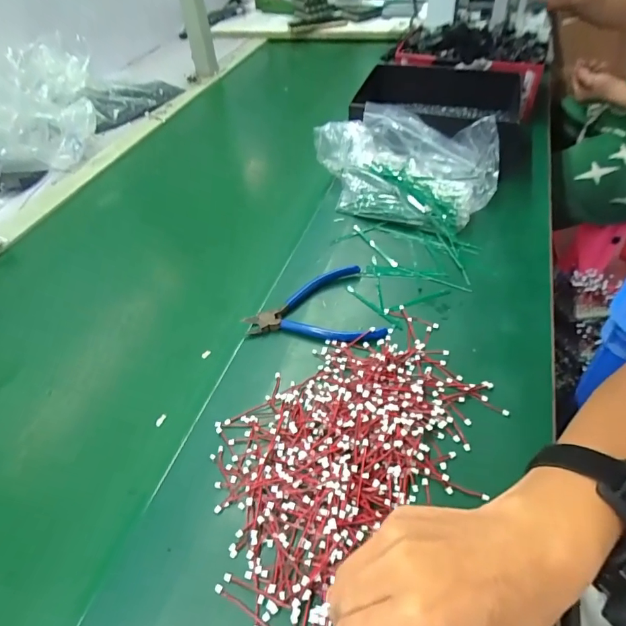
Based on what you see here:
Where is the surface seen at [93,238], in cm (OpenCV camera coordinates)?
(-43.9, -15.0, 87.9)

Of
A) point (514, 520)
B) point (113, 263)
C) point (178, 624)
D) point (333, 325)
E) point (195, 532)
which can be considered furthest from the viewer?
point (113, 263)

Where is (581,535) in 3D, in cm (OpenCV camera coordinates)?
(13.5, 11.2, 22.1)

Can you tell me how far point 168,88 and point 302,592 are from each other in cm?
98.3

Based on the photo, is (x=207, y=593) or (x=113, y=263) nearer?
(x=207, y=593)

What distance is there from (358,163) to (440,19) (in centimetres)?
74.5

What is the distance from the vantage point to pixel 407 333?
451 mm

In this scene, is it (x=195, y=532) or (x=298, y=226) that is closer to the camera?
(x=195, y=532)

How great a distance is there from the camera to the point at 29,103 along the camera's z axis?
0.742 m

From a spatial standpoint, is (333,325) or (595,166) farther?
(595,166)

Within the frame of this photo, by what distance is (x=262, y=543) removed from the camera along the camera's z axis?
12.50 inches

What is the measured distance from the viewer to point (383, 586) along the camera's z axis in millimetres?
202

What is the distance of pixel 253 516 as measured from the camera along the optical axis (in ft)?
1.083

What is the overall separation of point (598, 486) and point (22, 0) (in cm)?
153.8

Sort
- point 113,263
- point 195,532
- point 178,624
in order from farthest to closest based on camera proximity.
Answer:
1. point 113,263
2. point 195,532
3. point 178,624

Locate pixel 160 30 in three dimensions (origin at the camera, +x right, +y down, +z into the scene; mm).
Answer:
(-439, -811, 1262)

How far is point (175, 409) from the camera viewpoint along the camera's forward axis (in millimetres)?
927

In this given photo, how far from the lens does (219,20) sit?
1370mm

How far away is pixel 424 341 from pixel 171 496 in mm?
272

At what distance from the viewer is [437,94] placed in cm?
73.9

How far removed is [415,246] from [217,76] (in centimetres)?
74.6

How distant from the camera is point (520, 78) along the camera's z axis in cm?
72.4

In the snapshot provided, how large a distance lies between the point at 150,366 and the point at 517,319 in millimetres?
720
